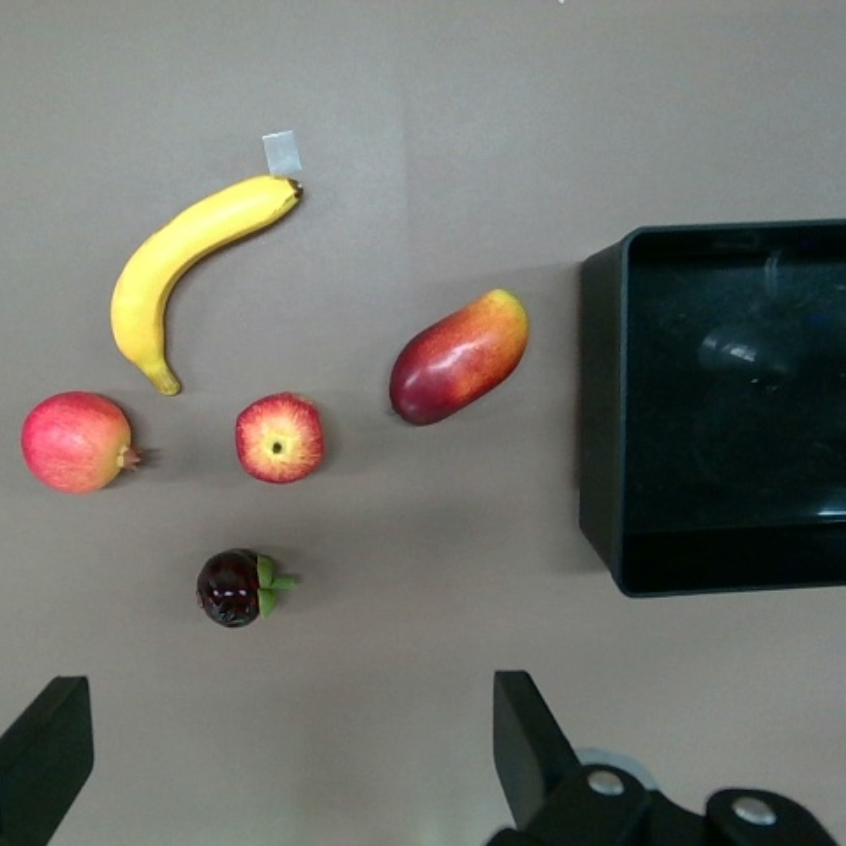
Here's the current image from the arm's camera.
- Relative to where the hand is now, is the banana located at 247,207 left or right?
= left
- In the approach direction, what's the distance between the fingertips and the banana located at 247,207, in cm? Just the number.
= 34.0
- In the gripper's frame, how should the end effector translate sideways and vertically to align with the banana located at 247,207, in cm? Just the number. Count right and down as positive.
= [-5.6, -19.3]
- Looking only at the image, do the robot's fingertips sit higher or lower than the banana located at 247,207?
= lower
